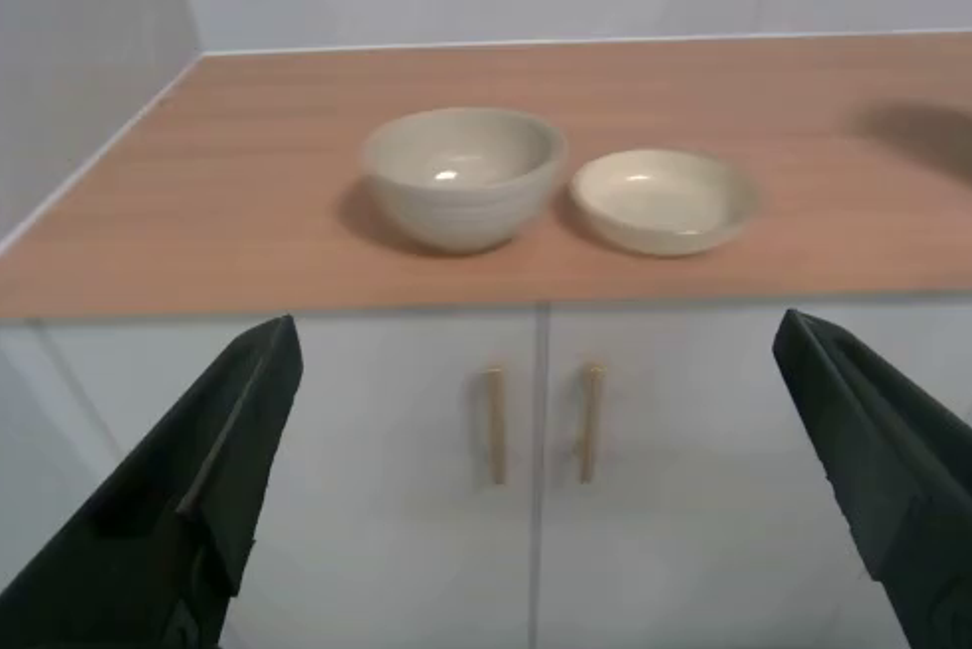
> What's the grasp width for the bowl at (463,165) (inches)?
I'd estimate 4.7 in.
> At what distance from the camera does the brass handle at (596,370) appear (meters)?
Close to 0.501 m.
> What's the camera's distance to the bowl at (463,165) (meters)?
Maybe 0.507 m.
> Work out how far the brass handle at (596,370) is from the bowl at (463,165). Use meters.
That's roughly 0.192 m.
